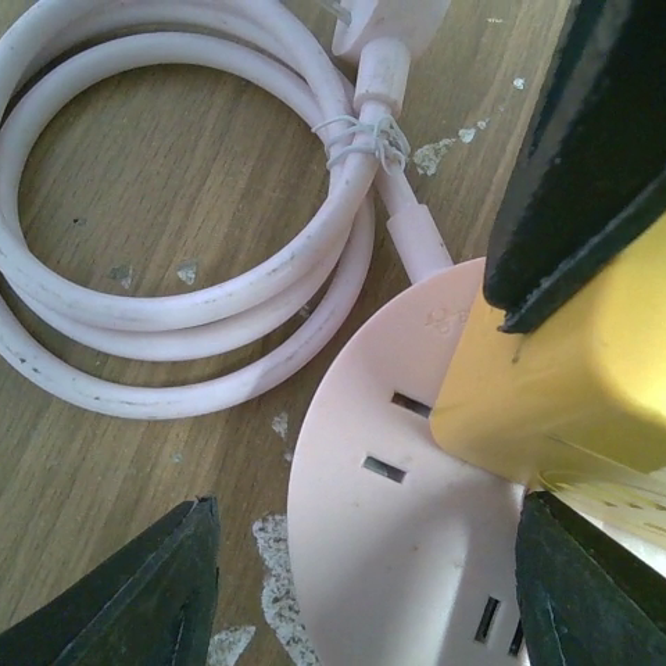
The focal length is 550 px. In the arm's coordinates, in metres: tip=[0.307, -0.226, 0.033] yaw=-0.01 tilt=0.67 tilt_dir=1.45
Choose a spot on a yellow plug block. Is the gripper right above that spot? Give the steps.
Yellow plug block: pixel (650, 405)
Going straight down, the gripper lands at: (364, 534)
Gap right in the image ≈ 0.018 m
Gap up in the image ≈ 0.016 m
Image right, in the arm's axes = (cos(yaw), sin(yaw)) = (cos(-0.01), sin(-0.01)) = (1.000, -0.010)
Image up, in the arm's axes = (-sin(yaw), cos(yaw)) = (0.010, 1.000)
Move = gap right × image right + gap up × image up = 0.018 × (1.000, -0.010) + 0.016 × (0.010, 1.000) = (0.018, 0.016) m
Goal = tip + move = (0.307, -0.226) + (0.018, 0.016) = (0.325, -0.210) m
Distance to move = √(0.018² + 0.016²) = 0.024 m
Lined up (within 0.02 m)? 0.024 ≥ 0.02, so no
